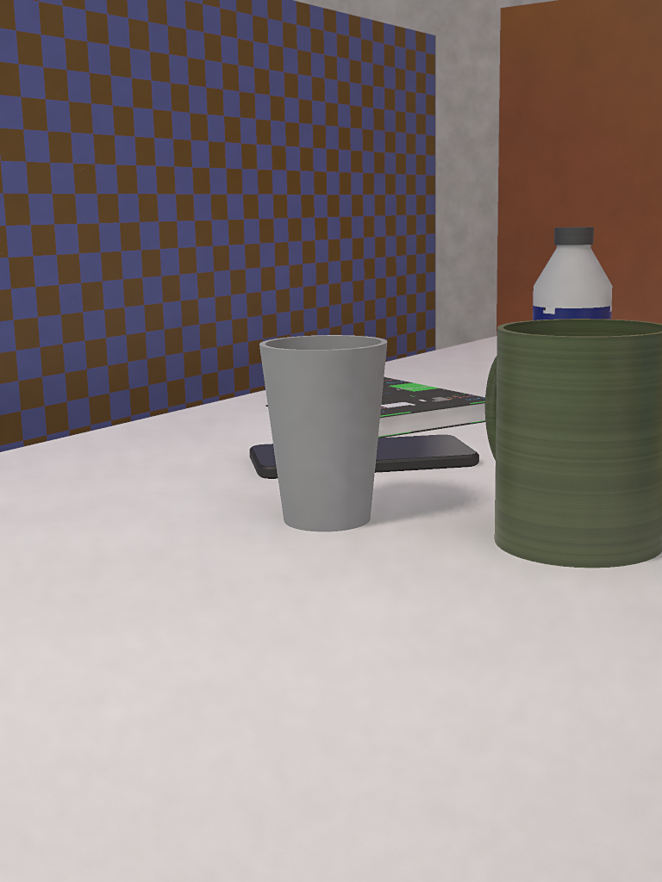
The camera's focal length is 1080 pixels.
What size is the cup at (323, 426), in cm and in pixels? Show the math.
Actual span ~ 11.1 cm
Opposite edges: (323, 335), (323, 531)
Apparent span = 531 - 335 = 196 px
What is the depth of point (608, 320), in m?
0.55
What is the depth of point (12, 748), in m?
0.34
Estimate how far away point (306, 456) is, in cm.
55.4
